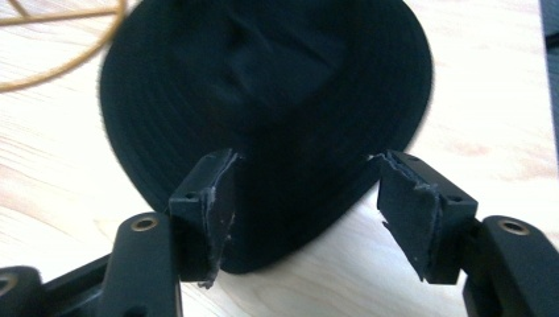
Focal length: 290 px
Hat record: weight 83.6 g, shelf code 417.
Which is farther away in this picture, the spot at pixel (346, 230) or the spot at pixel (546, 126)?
the spot at pixel (546, 126)
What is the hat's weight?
83.6 g
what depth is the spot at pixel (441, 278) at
7.4 centimeters
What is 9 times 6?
54
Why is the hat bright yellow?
It isn't; the hat is black.
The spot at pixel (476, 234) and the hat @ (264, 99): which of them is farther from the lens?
the hat @ (264, 99)
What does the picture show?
A black hat lies on a pale wood-grain surface between the two fingers of a robot gripper.
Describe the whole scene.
A black brimmed hat rests on a light surface with a wood-grain pattern. Two dark gripper fingers reach in from the bottom corners, and part of a curved, tan, wicker-like object shows at the top left.
